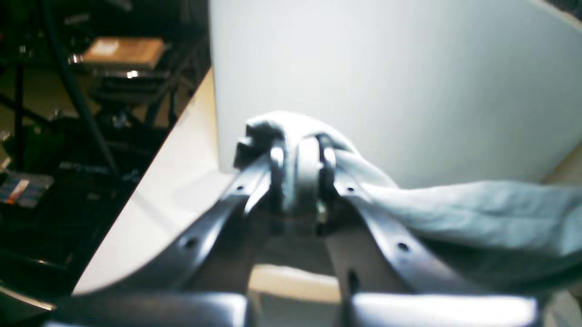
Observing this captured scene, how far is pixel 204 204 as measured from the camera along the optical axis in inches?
20.48

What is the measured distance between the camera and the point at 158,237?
0.461 m

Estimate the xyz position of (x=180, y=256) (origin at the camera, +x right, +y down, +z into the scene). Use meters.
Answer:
(-0.026, 0.021, 0.056)

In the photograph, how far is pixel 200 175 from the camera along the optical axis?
576 millimetres

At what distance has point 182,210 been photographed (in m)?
0.507

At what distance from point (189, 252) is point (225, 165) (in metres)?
0.544

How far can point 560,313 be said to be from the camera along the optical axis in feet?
1.491

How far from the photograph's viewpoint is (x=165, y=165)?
23.11 inches

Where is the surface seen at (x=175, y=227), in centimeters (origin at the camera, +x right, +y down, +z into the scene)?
(-23.3, 12.0, 47.8)

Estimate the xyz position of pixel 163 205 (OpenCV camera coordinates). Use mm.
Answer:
(-274, 81, 511)

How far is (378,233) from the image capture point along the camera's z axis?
64 millimetres

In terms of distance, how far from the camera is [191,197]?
0.530m

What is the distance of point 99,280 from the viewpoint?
0.402m
